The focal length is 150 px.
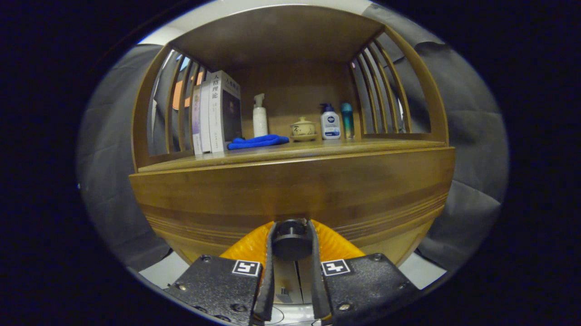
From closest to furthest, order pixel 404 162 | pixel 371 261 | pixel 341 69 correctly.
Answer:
1. pixel 371 261
2. pixel 404 162
3. pixel 341 69

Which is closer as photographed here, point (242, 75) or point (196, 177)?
point (196, 177)

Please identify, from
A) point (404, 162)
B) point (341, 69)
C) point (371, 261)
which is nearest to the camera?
point (371, 261)

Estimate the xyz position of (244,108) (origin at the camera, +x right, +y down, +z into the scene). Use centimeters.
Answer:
(-17.3, -22.4, 45.0)

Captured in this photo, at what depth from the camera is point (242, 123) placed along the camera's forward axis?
46.2cm

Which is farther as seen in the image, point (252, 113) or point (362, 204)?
point (252, 113)

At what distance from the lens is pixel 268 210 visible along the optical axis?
13.6 cm

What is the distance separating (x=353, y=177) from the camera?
129 mm

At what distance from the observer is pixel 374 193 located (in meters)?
0.13

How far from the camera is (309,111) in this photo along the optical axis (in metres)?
0.46

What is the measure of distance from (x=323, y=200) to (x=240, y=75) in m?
0.56

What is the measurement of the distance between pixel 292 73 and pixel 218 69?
281 millimetres

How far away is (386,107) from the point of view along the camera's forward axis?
0.995 feet

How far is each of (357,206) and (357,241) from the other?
0.06 m

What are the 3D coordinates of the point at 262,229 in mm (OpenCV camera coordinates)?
(-30, 68, 119)

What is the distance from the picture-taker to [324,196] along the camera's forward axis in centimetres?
13.3

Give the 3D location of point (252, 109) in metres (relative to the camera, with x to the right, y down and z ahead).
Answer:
(-0.141, -0.216, 0.452)

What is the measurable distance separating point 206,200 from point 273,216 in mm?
78

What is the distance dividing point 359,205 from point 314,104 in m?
0.42

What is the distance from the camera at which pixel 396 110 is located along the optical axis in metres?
0.26

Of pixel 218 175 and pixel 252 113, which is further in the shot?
pixel 252 113

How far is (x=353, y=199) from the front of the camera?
0.13 m

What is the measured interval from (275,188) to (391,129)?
1.115 ft
